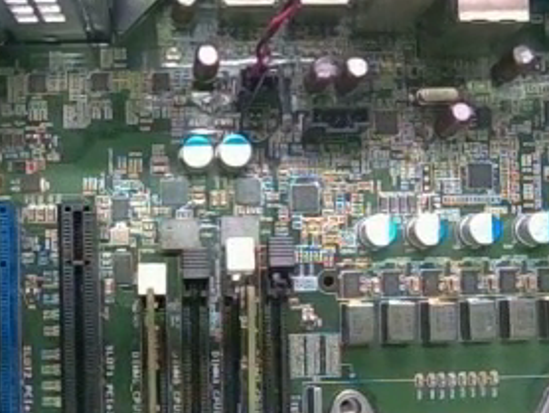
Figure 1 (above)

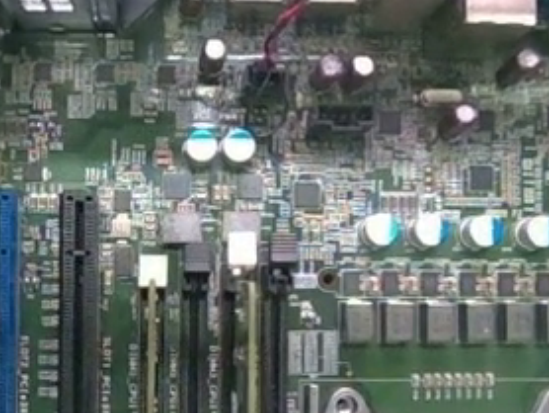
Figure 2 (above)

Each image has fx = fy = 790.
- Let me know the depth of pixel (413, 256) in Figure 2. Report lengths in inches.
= 8.1
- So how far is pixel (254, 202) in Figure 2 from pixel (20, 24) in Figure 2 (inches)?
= 2.9
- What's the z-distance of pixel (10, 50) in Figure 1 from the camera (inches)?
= 7.8
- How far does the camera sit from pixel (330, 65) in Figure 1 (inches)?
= 7.7
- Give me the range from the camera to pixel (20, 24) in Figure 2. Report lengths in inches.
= 7.6
